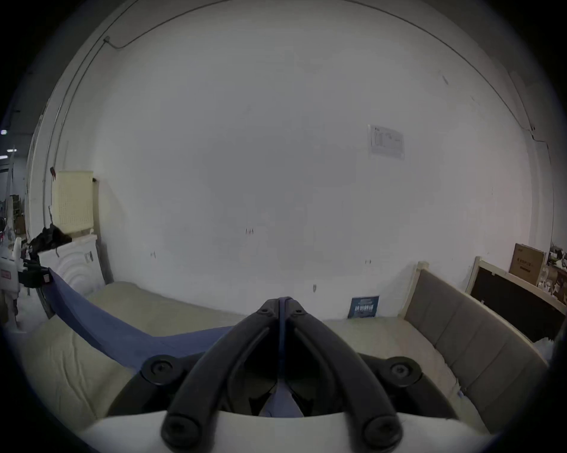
- the point at <291, 78> range from camera: 68.4 centimetres
- the point at <262, 260> depth estimate: 82.1 centimetres
- spatial distance the point at <205, 281> to the point at <186, 114>: 93.5 centimetres
- real distance the point at <354, 223> to the point at <138, 225>: 124.1 centimetres
- distance from camera to the point at <205, 281>: 83.6 centimetres
- the point at <138, 225> depth from viewpoint: 78.8 centimetres
